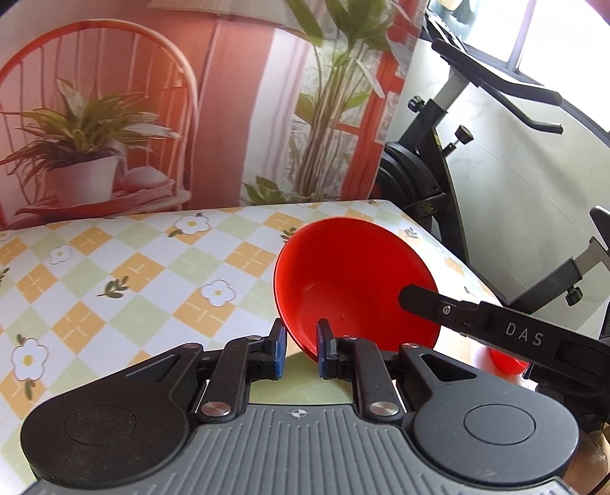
Query: which is nearer, the surface at (303, 185) or the surface at (498, 232)
Result: I'd say the surface at (303, 185).
Query: How far do you reckon the surface at (536, 341) is from the surface at (498, 232)?
Result: They're about 98.3 cm apart.
Query: What is the distance between the camera and the surface at (61, 204)?
Result: It's roughly 38.6 cm from the lens.
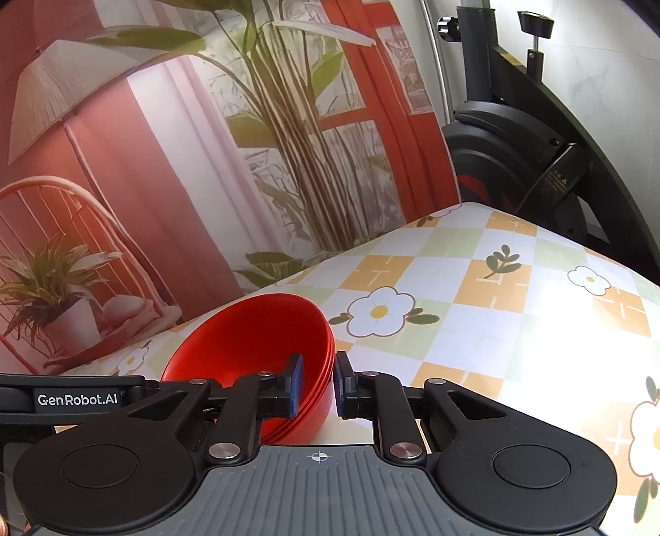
Query: which is nearer, the surface at (110, 220) or the surface at (359, 268)
Result: I'd say the surface at (359, 268).
Query: How far do you reckon the surface at (99, 325) is from the surface at (359, 268)?
Result: They're about 45.9 cm apart.
Query: What is the distance between the camera and the surface at (436, 328)?
Result: It's roughly 20.5 cm from the lens.
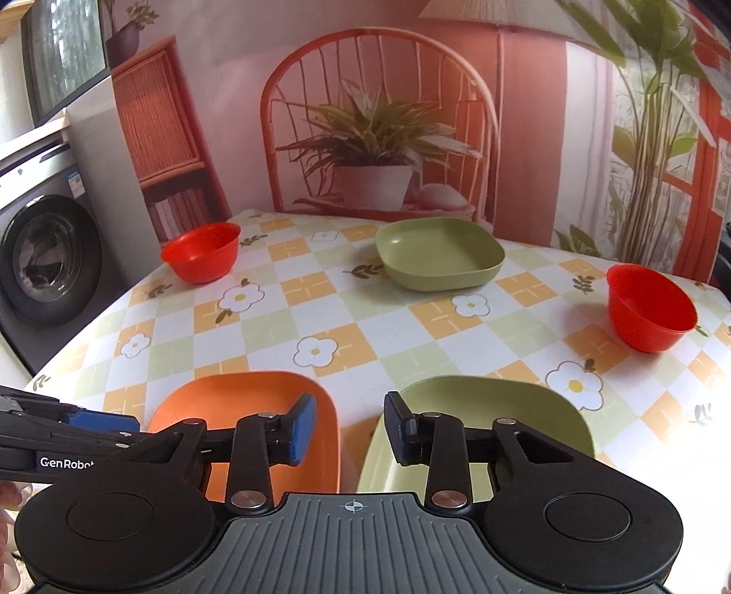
Query: which is nearer, the surface at (220, 448) or the surface at (264, 331)
Result: I'd say the surface at (220, 448).
Query: How far do you reckon the surface at (485, 311) is from the surface at (455, 50)?
Result: They're about 39.6 cm apart.
Query: What is the distance between the camera and the surface at (485, 311)?
Result: It's roughly 32.9 cm from the lens.
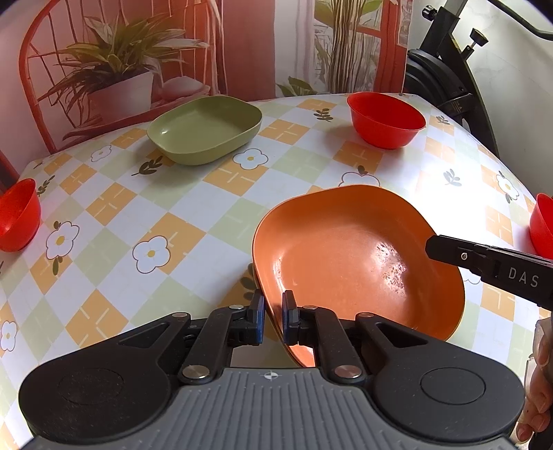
Query: which is nearer, the surface at (332, 349) or the surface at (183, 217)
Result: I'd say the surface at (332, 349).
Query: How far do you reckon the surface at (219, 80) is from the surface at (183, 217)?
Result: They're about 38.4 cm apart.
Query: What is the distance between the camera and the surface at (456, 262)?
Result: It's roughly 14.8 cm from the lens.
